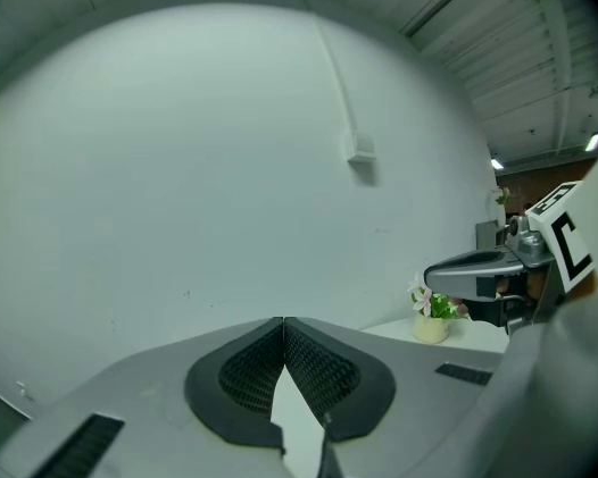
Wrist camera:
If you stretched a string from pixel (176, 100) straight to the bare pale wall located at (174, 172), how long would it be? 0.226 m
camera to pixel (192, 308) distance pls 0.353 m
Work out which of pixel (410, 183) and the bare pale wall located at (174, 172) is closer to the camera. the bare pale wall located at (174, 172)
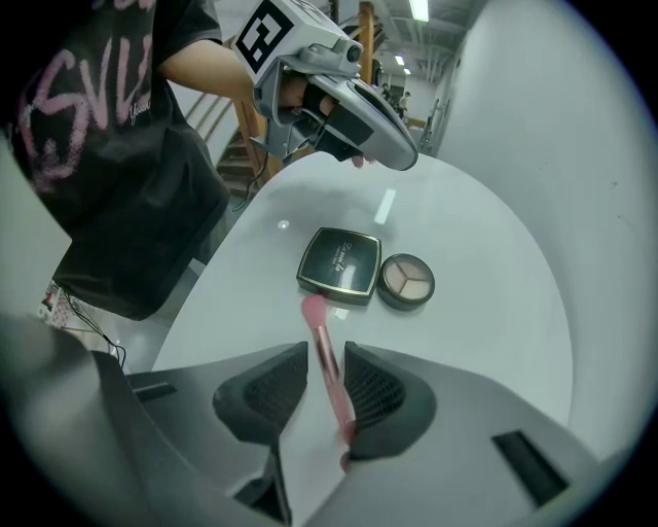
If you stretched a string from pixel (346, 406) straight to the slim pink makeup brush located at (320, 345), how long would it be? 0.063 m
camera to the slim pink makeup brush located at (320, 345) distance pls 0.111 m
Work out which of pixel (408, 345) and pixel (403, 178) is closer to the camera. pixel (408, 345)
